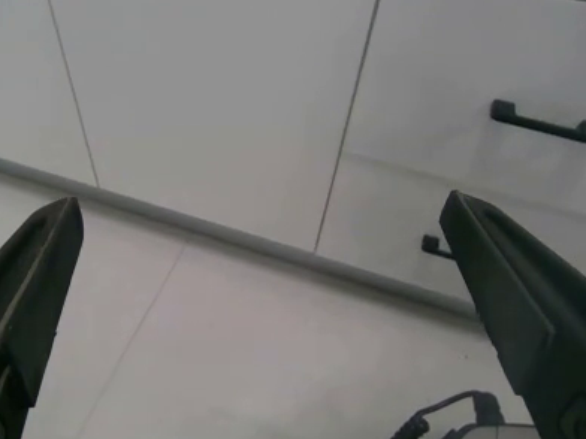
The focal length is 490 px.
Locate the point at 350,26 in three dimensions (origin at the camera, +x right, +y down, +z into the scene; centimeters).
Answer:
(5.6, -19.6, 50.8)

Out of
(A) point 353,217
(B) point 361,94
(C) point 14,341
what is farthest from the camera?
(A) point 353,217

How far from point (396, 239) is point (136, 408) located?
0.441 meters

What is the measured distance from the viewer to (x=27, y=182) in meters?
0.910

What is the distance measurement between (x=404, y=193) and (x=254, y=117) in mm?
213

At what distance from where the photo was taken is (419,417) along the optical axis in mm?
708

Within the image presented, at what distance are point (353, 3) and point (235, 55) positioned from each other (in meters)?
0.145

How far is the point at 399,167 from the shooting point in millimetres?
615

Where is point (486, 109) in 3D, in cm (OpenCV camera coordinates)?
(19.8, -11.4, 53.6)

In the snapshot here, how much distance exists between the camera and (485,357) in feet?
2.649

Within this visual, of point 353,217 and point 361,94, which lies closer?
point 361,94

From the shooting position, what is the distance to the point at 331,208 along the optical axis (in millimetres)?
690

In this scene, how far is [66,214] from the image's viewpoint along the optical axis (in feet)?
0.383

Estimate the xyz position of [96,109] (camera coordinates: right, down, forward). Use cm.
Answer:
(-28.4, -15.9, 67.3)

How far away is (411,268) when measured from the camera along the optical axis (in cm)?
73.6

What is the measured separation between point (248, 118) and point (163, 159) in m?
0.167

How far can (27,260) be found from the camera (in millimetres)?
98

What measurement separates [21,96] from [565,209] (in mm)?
748

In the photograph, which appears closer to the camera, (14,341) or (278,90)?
(14,341)

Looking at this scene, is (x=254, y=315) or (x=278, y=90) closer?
(x=278, y=90)

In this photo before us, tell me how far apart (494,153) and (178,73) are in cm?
38.0

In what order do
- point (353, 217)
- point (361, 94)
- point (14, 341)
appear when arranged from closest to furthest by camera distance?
1. point (14, 341)
2. point (361, 94)
3. point (353, 217)

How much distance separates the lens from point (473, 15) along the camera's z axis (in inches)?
18.68
